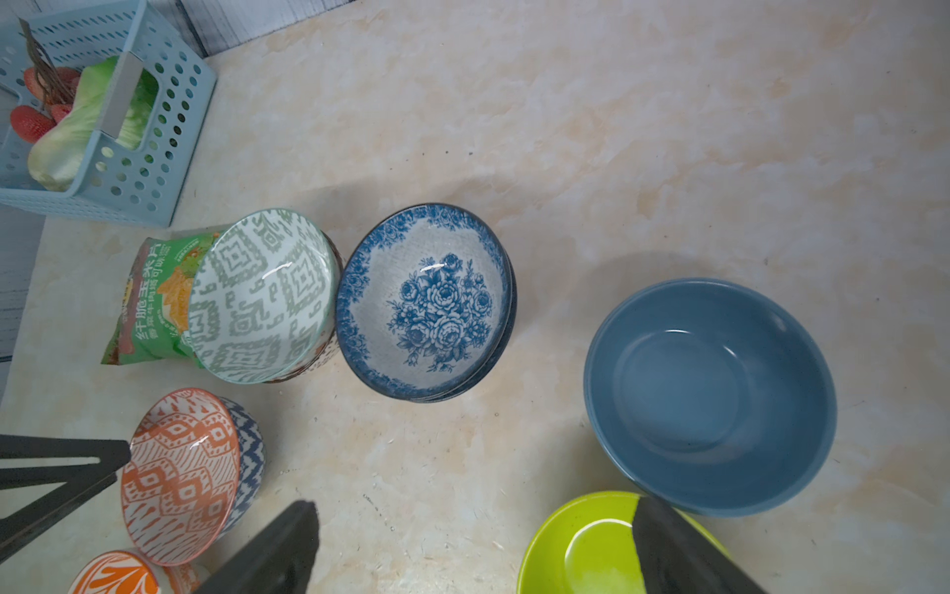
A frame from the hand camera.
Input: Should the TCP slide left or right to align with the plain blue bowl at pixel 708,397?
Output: right
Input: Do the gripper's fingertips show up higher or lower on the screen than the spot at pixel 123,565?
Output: higher
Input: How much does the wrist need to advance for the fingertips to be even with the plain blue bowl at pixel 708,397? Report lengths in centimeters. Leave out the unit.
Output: 10.0
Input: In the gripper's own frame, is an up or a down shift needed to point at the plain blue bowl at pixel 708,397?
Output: down
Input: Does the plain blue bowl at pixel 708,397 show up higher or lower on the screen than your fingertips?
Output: higher
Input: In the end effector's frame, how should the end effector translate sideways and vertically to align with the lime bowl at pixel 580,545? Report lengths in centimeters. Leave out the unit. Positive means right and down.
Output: [+6.6, +12.4]
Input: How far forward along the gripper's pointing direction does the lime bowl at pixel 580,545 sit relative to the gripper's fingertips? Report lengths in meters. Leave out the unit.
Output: 0.061
